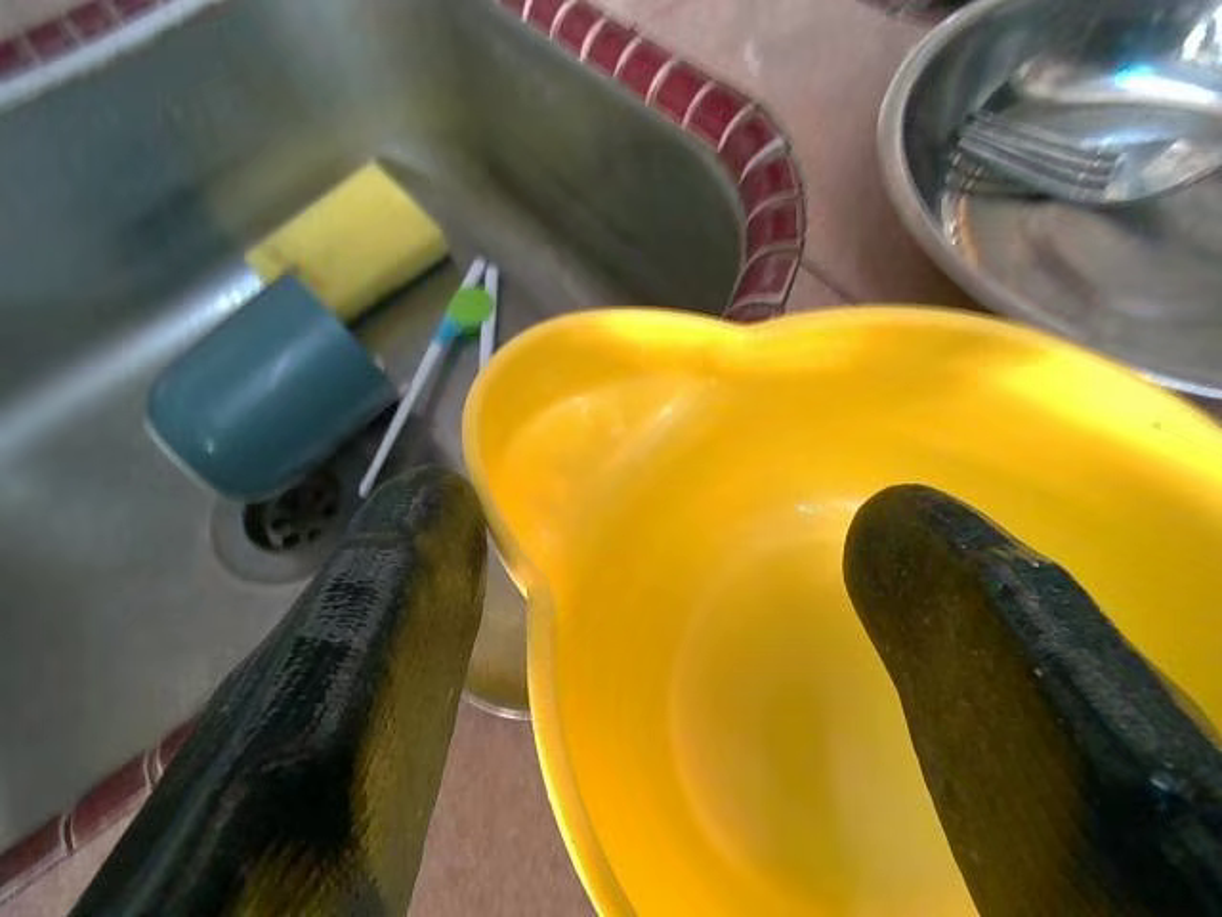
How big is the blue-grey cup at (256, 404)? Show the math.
Actual size ≈ 9.2 cm
Edges: (184, 465), (349, 328)
Size in pixels = sqrt((349 - 184)^2 + (465 - 328)^2) = 214 px
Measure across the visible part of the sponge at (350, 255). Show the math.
Actual size ≈ 6.4 cm
Edges: (313, 204), (381, 297)
Size in pixels = sqrt((381 - 313)^2 + (297 - 204)^2) = 115 px
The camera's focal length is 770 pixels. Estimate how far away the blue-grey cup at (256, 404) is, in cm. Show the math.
Distance from the camera = focal length * actual size / size in pixels = 770 * 9.2 / 214 = 33.1 cm
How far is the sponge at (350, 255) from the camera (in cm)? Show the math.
Distance from the camera = focal length * actual size / size in pixels = 770 * 6.4 / 115 = 42.9 cm
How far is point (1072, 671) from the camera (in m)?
0.063
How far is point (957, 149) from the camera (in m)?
0.201
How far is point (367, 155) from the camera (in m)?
0.431
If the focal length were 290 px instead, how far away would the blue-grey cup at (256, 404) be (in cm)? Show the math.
Distance from the camera = focal length * actual size / size in pixels = 290 * 9.2 / 214 = 12.5 cm
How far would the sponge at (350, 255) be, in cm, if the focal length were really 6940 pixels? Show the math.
Distance from the camera = focal length * actual size / size in pixels = 6940 * 6.4 / 115 = 386.2 cm
